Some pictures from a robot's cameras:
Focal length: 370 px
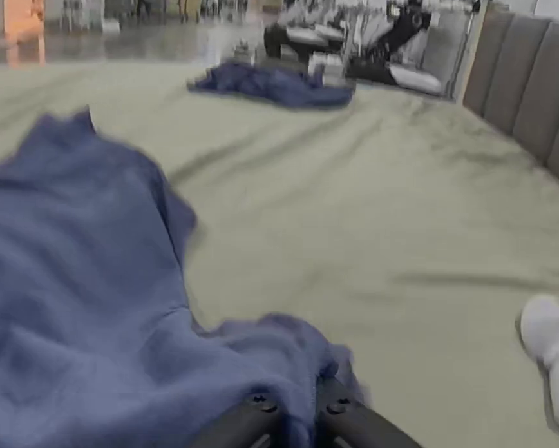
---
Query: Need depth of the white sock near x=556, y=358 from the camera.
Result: Maybe 9.1 inches.
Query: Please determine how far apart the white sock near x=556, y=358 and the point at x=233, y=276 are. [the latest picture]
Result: That's roughly 11.1 inches.
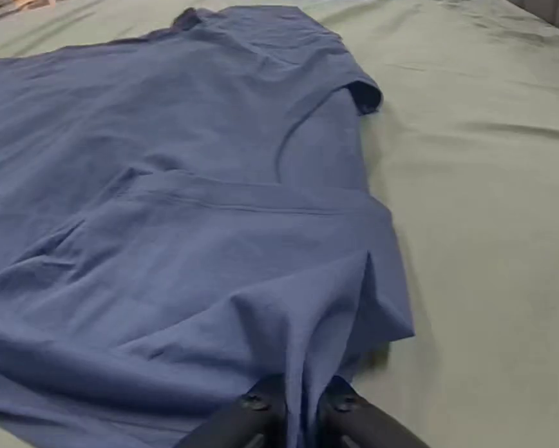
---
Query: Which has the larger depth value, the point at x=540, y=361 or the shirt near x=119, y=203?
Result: It's the shirt near x=119, y=203.
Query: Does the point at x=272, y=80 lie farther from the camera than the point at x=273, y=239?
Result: Yes.
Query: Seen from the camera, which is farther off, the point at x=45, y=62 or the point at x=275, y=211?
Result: The farther one is the point at x=45, y=62.
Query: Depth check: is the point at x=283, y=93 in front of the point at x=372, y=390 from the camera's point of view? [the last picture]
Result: No.
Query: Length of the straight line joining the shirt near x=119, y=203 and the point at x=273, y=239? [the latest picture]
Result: Straight line: 3.3 inches.
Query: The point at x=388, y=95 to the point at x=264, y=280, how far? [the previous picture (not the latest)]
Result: My estimate is 34.1 inches.
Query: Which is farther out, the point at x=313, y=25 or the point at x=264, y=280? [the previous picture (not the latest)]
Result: The point at x=313, y=25, by depth.
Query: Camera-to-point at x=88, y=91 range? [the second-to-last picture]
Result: Maybe 27.6 inches.
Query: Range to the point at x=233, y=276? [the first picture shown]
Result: Somewhere near 11.8 inches.
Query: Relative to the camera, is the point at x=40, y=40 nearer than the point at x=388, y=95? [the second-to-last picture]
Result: No.
